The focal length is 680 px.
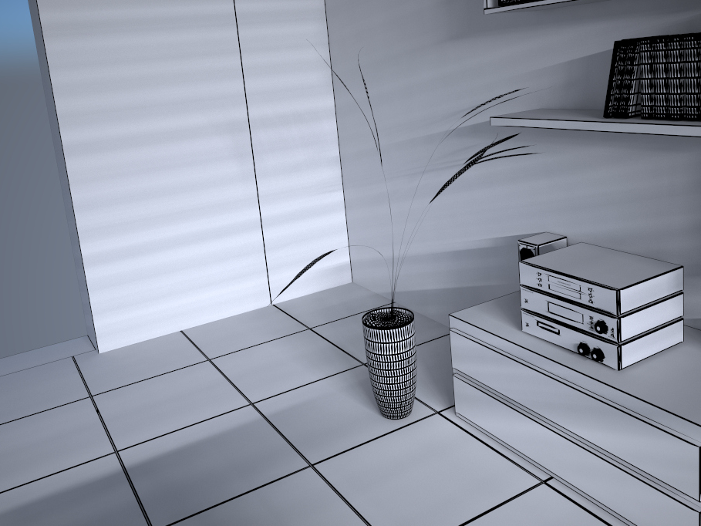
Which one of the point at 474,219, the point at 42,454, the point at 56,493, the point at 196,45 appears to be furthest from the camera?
the point at 196,45

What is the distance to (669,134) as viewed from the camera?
2.02 m

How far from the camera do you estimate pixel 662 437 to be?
6.49 ft

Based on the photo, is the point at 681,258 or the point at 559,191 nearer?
the point at 681,258

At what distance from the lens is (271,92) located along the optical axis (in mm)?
4099

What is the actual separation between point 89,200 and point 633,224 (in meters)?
2.76

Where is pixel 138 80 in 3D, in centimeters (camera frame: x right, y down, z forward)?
(-118, -101, 369)

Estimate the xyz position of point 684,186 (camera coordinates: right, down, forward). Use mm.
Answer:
(1159, -266, 2340)

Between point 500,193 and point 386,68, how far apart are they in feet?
3.53

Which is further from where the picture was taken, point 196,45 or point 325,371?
point 196,45

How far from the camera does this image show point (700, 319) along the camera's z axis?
243cm

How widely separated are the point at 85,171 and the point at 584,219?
2578 millimetres

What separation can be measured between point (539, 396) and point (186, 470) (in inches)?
54.2

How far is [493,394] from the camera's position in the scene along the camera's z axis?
8.70ft

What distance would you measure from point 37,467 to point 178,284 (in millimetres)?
1416

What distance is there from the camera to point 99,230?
3.78 metres

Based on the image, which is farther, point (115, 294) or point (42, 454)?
point (115, 294)

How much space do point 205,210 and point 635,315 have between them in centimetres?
262

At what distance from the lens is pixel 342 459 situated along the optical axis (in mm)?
2711

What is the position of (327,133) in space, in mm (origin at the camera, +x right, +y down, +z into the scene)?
(-151, -843, 4351)

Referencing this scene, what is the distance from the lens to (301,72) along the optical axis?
13.7ft

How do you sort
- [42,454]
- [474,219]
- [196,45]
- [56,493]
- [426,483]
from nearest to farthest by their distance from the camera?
[426,483] < [56,493] < [42,454] < [474,219] < [196,45]

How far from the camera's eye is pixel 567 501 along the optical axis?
2.35 meters
